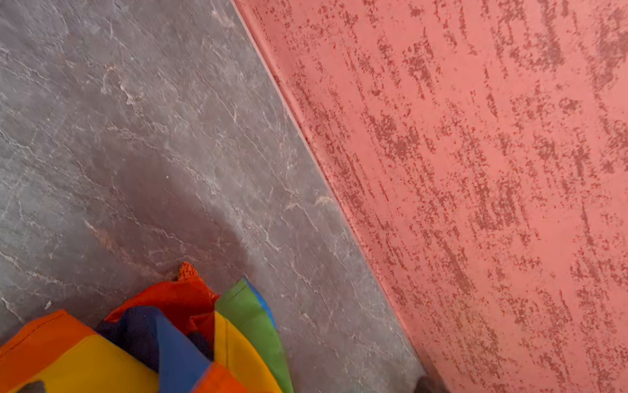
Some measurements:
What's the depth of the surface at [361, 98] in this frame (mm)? approximately 505mm
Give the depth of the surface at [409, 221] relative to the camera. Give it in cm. approximately 60cm
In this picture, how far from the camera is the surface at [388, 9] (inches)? approximately 17in
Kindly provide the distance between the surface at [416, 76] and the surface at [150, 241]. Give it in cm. approximately 34cm
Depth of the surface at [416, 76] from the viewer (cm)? approximately 46cm
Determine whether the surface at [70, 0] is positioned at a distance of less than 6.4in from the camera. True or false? false
